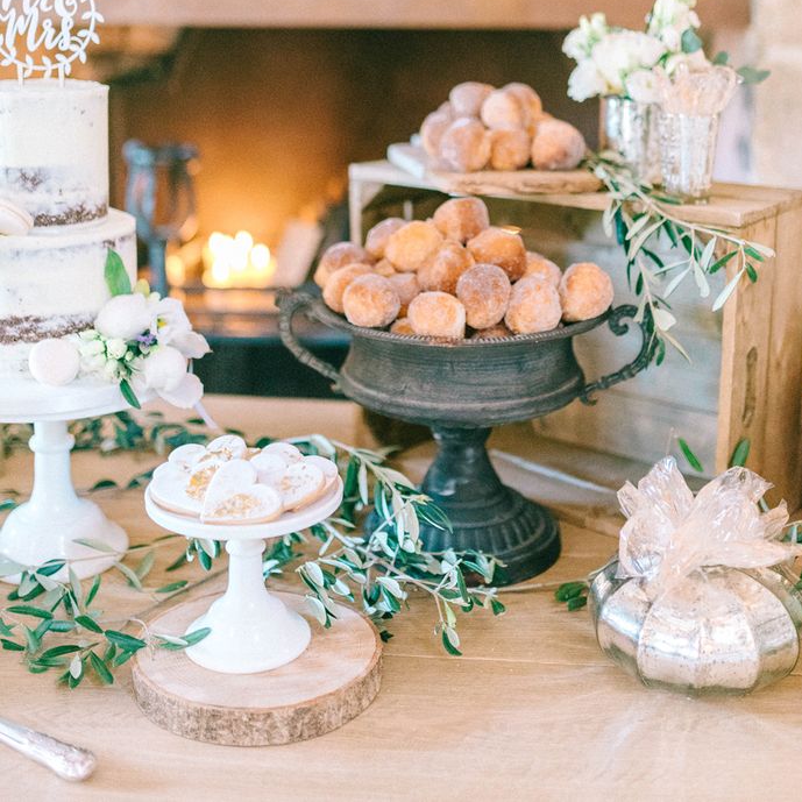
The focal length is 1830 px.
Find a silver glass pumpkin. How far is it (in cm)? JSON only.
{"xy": [701, 630], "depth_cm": 143.4}
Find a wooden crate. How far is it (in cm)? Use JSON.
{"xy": [716, 342], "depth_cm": 182.2}
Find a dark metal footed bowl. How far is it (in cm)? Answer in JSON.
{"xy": [470, 413], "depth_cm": 162.7}
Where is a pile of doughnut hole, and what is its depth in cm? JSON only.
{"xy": [455, 278], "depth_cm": 163.7}
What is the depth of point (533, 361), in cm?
163.4
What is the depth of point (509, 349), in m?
1.607
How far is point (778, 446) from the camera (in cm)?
180.2
